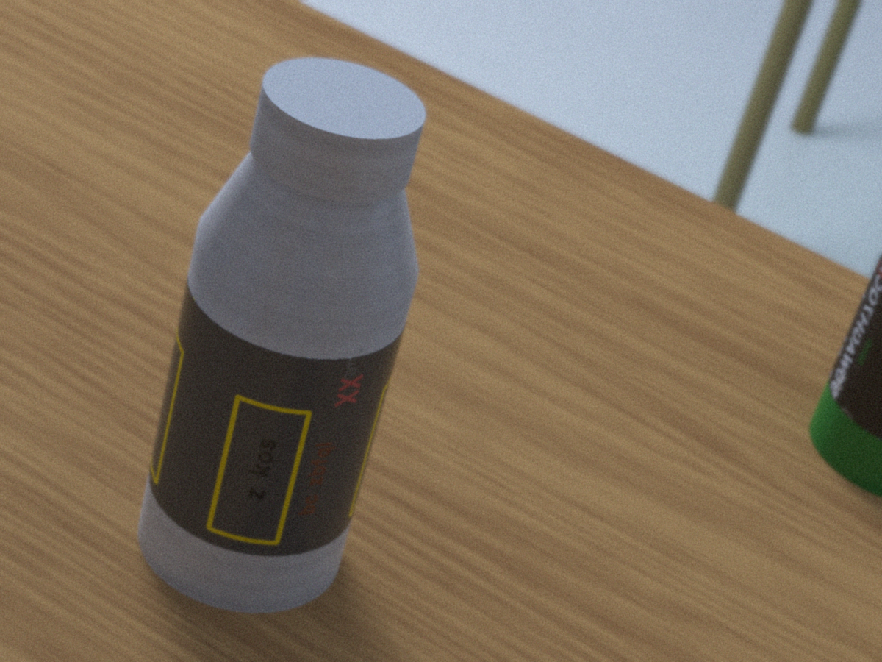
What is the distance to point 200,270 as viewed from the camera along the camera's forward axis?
35.6cm

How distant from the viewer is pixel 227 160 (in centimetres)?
53.8

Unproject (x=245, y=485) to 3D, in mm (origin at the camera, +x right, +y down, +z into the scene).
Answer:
(-37, 29, 367)

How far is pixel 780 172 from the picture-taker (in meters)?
2.168

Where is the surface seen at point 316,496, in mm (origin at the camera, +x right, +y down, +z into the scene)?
(-24, 32, 373)

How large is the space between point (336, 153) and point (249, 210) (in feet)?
0.071

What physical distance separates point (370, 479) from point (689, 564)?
74 mm

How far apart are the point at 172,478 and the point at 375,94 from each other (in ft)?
0.283

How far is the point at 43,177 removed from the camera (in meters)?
0.506

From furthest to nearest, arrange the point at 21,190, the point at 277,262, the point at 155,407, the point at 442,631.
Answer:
the point at 21,190
the point at 155,407
the point at 442,631
the point at 277,262

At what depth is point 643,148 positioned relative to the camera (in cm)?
213.6

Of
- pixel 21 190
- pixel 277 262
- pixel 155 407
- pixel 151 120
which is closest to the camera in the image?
pixel 277 262

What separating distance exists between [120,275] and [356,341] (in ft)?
0.456

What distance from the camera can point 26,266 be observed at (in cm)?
46.9

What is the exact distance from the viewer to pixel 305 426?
36.1 centimetres

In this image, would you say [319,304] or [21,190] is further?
[21,190]

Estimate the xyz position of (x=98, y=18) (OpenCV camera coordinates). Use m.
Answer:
(-0.105, -0.096, 0.593)

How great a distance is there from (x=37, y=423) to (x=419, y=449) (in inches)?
3.43

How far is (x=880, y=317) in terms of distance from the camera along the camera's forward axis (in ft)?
1.512

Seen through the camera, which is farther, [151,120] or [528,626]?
[151,120]

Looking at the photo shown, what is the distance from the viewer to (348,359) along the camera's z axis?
1.165 feet

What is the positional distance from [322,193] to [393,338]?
0.036 metres
